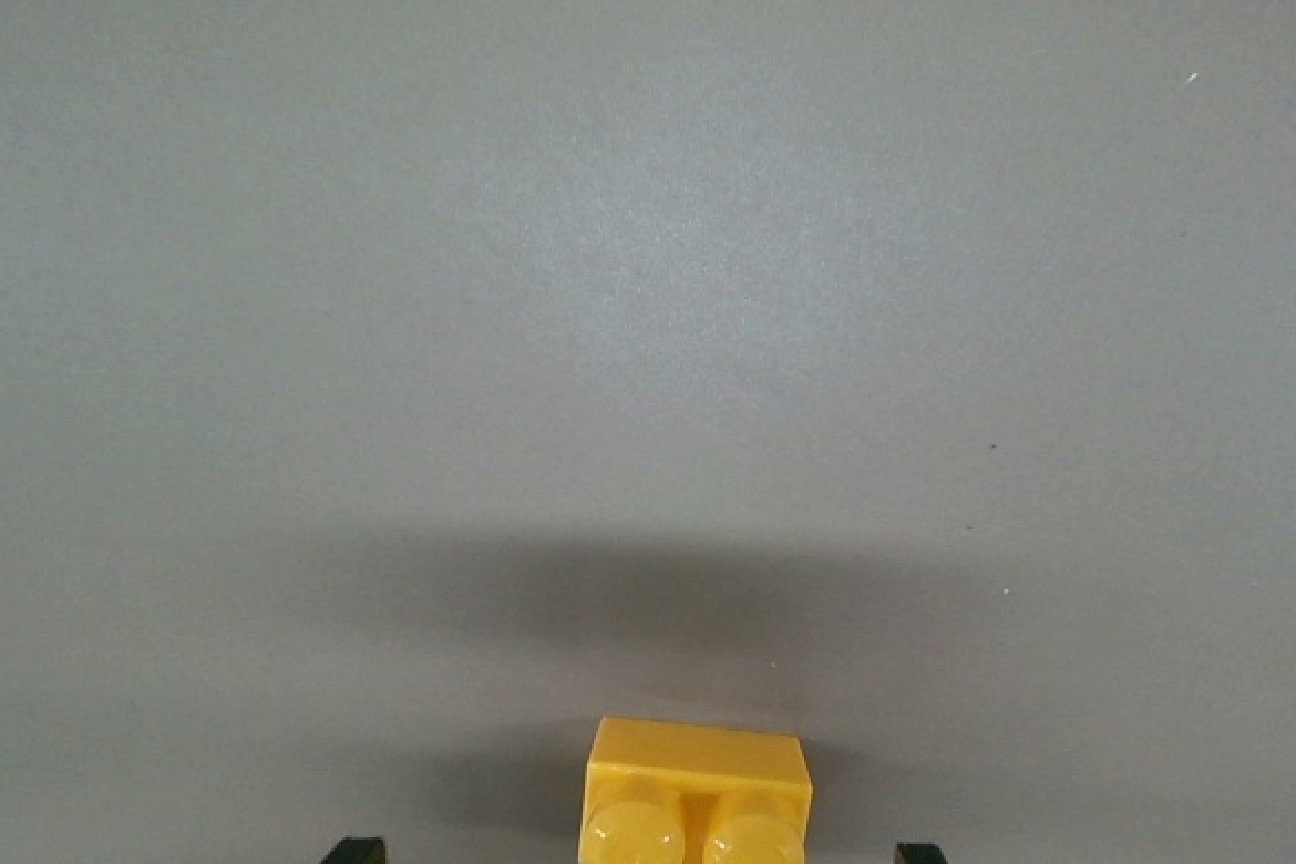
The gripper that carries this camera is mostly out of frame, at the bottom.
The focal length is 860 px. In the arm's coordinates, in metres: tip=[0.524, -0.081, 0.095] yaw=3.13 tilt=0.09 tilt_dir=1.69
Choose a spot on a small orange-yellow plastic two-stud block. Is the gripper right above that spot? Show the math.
Small orange-yellow plastic two-stud block: pixel (683, 798)
Going straight down, the gripper lands at: (661, 675)
Error right in the image: about 0.007 m
Error up in the image: about -0.025 m
Image right, in the arm's axes = (cos(yaw), sin(yaw)) = (cos(3.13), sin(3.13)) = (-1.000, 0.012)
Image up, in the arm's axes = (-sin(yaw), cos(yaw)) = (-0.012, -1.000)
Move = error right * image right + error up * image up = 0.007 * (-1.000, 0.012) + (-0.025) * (-0.012, -1.000) = (-0.007, 0.025) m
New position = tip + move = (0.524, -0.081) + (-0.007, 0.025) = (0.517, -0.056) m
Distance to move = sqrt((-0.007)^2 + 0.025^2) = 0.026 m
Lined up (within 0.02 m)? 0.026 >= 0.02, so no
